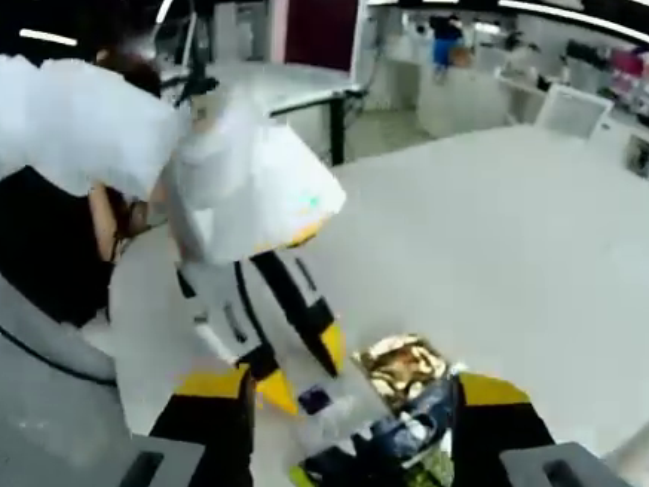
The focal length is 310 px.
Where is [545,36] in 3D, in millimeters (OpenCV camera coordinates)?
(2687, -2572, 2545)

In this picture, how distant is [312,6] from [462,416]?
69.3cm

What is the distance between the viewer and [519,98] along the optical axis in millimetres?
1939

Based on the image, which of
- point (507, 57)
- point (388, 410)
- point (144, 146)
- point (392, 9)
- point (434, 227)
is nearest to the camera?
point (144, 146)

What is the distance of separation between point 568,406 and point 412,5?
474.6 cm

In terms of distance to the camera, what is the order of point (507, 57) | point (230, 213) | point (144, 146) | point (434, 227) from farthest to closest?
point (507, 57) > point (434, 227) > point (144, 146) > point (230, 213)

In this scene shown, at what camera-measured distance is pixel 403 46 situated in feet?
8.869

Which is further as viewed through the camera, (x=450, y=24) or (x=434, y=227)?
(x=450, y=24)

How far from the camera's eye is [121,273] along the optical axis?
34.1 centimetres

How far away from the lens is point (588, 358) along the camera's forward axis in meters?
0.208

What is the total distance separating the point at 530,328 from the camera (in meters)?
0.251

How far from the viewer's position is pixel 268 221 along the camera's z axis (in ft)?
0.420

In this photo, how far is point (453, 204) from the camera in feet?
1.452

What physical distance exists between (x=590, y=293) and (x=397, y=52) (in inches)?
128.91

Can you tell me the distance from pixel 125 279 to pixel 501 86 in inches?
104.28

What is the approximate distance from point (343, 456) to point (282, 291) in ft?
0.406

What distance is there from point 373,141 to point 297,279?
2567 mm

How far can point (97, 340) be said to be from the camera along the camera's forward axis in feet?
0.858

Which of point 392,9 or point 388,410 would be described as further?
point 392,9

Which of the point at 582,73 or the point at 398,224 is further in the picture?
the point at 582,73

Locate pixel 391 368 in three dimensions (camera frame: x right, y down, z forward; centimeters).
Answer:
(5.2, 10.2, 23.7)

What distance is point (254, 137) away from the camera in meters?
0.116

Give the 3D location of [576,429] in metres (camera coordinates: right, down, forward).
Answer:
(0.197, 0.157, 0.159)
